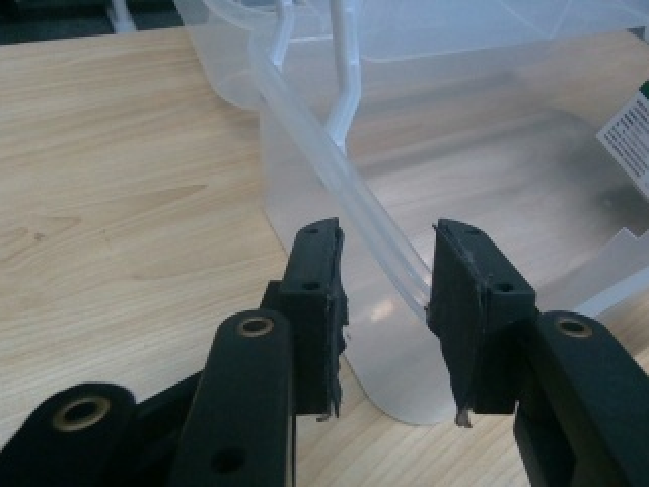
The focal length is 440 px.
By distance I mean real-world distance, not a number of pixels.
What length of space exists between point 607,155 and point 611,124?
89 millimetres

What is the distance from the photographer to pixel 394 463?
18.8cm

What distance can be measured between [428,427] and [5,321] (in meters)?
0.201

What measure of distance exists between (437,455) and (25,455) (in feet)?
0.581

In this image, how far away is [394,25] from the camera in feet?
0.522

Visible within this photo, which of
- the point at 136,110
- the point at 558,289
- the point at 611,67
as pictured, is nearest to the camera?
the point at 558,289

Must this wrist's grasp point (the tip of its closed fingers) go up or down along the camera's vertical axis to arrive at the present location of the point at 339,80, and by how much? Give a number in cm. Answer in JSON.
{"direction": "up", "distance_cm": 6.7}

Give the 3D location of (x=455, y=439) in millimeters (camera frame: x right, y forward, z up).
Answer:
(60, 197, -89)

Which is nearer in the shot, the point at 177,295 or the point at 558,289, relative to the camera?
the point at 177,295

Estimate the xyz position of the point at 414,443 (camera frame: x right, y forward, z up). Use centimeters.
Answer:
(4.1, 19.4, -8.9)

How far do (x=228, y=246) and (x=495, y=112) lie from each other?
0.854 feet

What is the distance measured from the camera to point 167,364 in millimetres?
204

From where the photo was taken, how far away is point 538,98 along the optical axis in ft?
1.291

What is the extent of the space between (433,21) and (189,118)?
20.2 centimetres

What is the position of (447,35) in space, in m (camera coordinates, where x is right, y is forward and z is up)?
(0.048, 0.167, 0.080)

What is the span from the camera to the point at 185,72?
1.139ft

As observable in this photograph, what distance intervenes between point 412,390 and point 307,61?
166 millimetres

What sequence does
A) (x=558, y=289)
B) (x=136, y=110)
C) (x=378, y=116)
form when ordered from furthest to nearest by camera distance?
(x=378, y=116), (x=136, y=110), (x=558, y=289)

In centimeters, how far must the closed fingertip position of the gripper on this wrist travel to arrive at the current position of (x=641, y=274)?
8.8

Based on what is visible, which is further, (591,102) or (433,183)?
(591,102)

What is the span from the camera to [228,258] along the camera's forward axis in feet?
0.800

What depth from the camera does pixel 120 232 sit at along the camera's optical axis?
24.7 cm

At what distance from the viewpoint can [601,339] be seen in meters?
0.066

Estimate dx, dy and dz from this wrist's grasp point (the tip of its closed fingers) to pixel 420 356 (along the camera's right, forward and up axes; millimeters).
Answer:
(33, 109, -51)

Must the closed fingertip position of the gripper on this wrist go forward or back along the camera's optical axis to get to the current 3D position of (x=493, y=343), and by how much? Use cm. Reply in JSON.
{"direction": "back", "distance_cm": 3.5}

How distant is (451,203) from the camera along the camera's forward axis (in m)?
0.292
